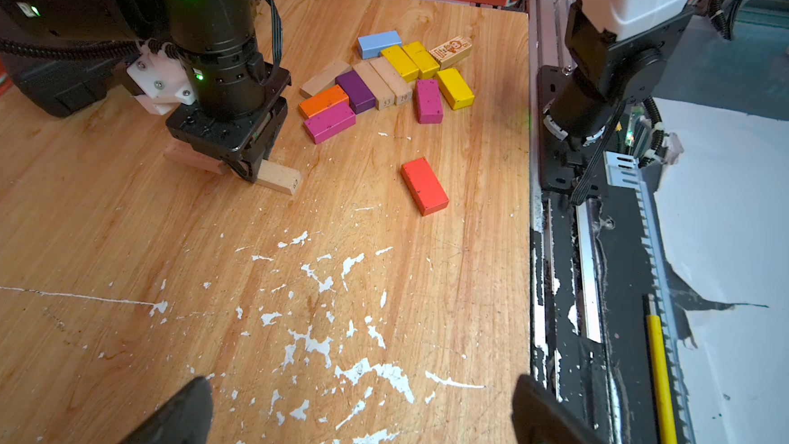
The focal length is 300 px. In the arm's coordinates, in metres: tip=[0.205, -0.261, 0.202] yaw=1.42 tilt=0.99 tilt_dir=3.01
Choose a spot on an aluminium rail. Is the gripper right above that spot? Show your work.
Aluminium rail: pixel (538, 192)
Going straight down, the gripper lands at: (367, 398)
Error right in the image ≈ 0.201 m
Error up in the image ≈ 0.194 m
Image right, in the arm's axes = (cos(yaw), sin(yaw)) = (cos(1.42), sin(1.42)) = (0.150, 0.989)
Image up, in the arm's axes = (-sin(yaw), cos(yaw)) = (-0.989, 0.150)
Move = error right × image right + error up × image up = 0.201 × (0.150, 0.989) + 0.194 × (-0.989, 0.150) = (-0.162, 0.228) m
Target = tip + move = (0.205, -0.261) + (-0.162, 0.228) = (0.043, -0.033) m
Length of the move = √((-0.162)² + 0.228²) = 0.280 m
Lined up (within 0.02 m)? 0.280 ≥ 0.02, so no
